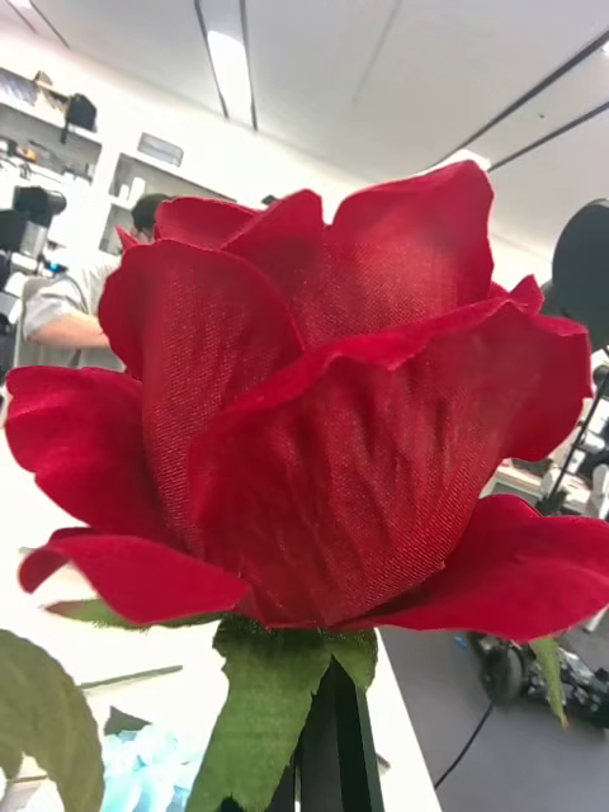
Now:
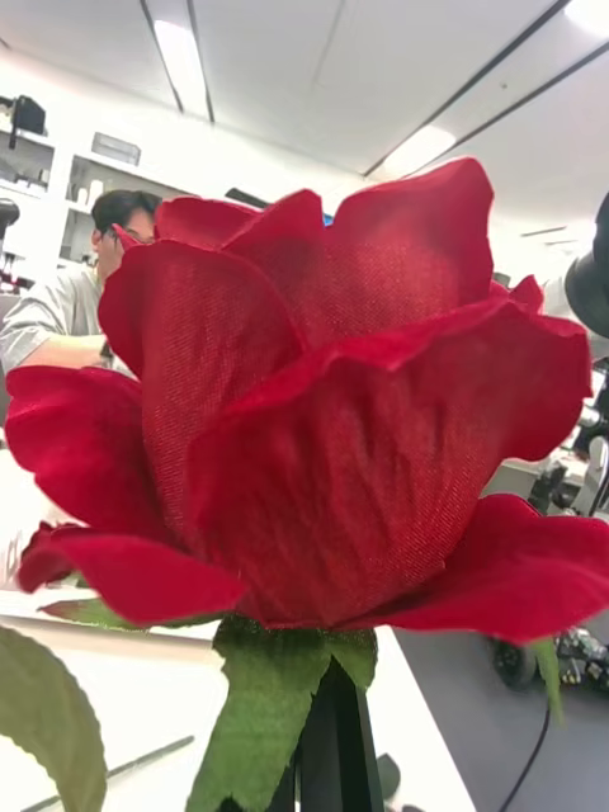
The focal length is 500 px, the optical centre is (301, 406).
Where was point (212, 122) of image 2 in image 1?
[255, 130]
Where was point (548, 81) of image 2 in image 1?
[586, 114]
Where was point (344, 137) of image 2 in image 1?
[381, 154]
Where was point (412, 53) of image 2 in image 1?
[454, 78]
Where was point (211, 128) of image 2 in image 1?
[253, 136]
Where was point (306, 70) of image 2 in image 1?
[349, 87]
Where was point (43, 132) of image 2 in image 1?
[93, 129]
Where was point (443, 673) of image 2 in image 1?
[430, 681]
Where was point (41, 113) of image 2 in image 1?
[92, 111]
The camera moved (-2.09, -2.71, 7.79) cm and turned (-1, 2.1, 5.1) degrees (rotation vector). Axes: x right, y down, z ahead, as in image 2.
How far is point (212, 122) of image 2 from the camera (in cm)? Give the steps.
In image 1: (255, 130)
Lens distortion: small
Corrected for the turn = (255, 130) rotated by (1, -2.1, -5.1) degrees = (211, 123)
Parallax in x = 211 − 212 = -1 px, too small to triangulate
Depth ≈ 484.6 cm
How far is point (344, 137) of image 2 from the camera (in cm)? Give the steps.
In image 1: (381, 154)
Lens distortion: small
Corrected for the turn = (381, 154) rotated by (1, -2.1, -5.1) degrees = (340, 139)
Parallax in x = 340 − 344 = -4 px, too small to triangulate
Depth ≈ 441.3 cm
